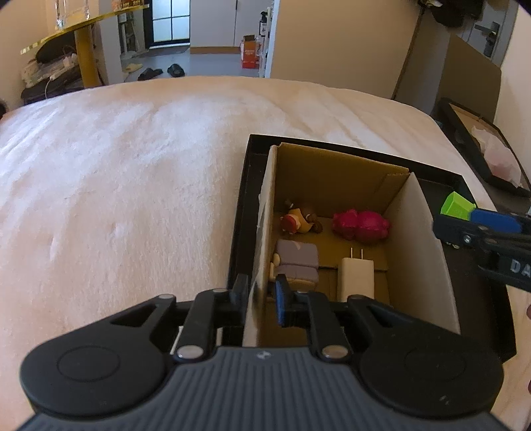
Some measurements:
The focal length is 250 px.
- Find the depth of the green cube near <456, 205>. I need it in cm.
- Around 29.7 cm.
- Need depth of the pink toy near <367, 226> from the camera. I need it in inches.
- Around 10.0 in.
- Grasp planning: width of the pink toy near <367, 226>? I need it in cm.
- Around 3.3 cm.
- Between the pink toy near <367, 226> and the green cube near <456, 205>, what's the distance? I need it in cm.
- Around 19.5 cm.
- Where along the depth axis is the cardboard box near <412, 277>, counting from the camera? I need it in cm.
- Around 20.6 cm.
